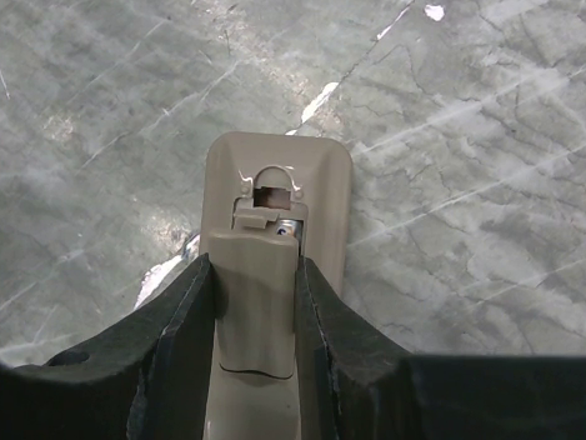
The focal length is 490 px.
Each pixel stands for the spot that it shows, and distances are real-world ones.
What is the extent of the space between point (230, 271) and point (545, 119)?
0.119 metres

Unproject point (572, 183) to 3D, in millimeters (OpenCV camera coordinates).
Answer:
(95, -13, 170)

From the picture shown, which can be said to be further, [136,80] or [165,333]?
[136,80]

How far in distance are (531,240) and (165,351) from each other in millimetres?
135

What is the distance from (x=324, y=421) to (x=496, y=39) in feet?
0.492

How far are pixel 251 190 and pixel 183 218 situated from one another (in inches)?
1.52

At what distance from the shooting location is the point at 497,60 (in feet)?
0.565

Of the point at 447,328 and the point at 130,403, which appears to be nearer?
the point at 130,403

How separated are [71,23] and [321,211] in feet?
0.409

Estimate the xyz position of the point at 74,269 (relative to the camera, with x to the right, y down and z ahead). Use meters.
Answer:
(-0.084, 0.019, 0.186)

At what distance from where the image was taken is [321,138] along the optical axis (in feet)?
0.528

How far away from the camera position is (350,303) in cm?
17.7

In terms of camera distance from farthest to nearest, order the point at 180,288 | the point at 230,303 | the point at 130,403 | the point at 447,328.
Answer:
1. the point at 447,328
2. the point at 230,303
3. the point at 180,288
4. the point at 130,403

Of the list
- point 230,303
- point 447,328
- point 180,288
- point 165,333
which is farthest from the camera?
point 447,328

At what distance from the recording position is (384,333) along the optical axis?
0.176m

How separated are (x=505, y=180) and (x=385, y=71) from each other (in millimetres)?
56

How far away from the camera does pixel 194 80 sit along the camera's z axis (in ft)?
0.597

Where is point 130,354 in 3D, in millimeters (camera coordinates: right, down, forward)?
(-26, 21, 77)

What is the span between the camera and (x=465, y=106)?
6.82 inches

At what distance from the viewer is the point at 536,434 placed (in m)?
0.032

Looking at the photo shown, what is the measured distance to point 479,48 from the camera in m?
0.173

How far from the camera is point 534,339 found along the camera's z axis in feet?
0.561

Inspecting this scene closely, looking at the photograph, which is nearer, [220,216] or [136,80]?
[220,216]
